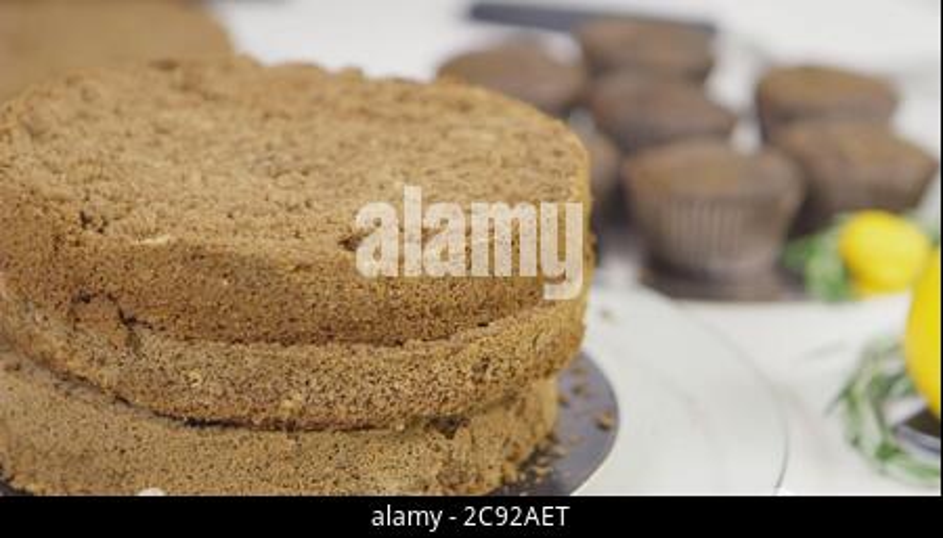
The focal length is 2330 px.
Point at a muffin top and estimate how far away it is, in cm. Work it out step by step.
Pixel: (711, 172)
Edges: (627, 168), (799, 176)
Span in pixels = √((799 − 627)² + (176 − 168)²) = 172 px
Physical span ≈ 7.0 cm
Distance from the camera = focal length × physical span / span in pixels = 2330 × 7.0 / 172 = 94.8 cm
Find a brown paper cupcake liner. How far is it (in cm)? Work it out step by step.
Pixel: (715, 233)
Edges: (642, 231), (786, 233)
Span in pixels = √((786 − 642)² + (233 − 231)²) = 144 px
Physical span ≈ 5.9 cm
Distance from the camera = focal length × physical span / span in pixels = 2330 × 5.9 / 144 = 95.5 cm
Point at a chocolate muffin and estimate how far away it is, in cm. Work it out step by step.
Pixel: (713, 208)
Edges: (631, 195), (791, 222)
Span in pixels = √((791 − 631)² + (222 − 195)²) = 162 px
Physical span ≈ 6.5 cm
Distance from the camera = focal length × physical span / span in pixels = 2330 × 6.5 / 162 = 93.5 cm
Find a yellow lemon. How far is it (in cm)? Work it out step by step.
Pixel: (925, 335)
Edges: (933, 413), (937, 250)
Span in pixels = √((937 − 933)² + (413 − 250)²) = 163 px
Physical span ≈ 5.5 cm
Distance from the camera = focal length × physical span / span in pixels = 2330 × 5.5 / 163 = 78.6 cm
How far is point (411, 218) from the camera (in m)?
0.709
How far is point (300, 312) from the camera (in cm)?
69.2
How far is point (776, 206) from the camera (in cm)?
94.0
